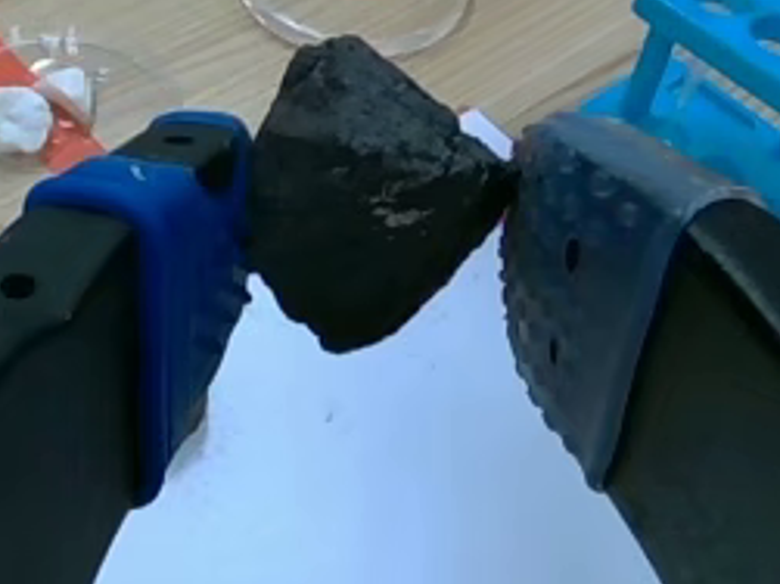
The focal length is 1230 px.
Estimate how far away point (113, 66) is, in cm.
43.9
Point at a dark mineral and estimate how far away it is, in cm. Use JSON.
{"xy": [374, 197], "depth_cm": 13.7}
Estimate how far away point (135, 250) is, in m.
0.117
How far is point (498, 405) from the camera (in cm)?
34.8
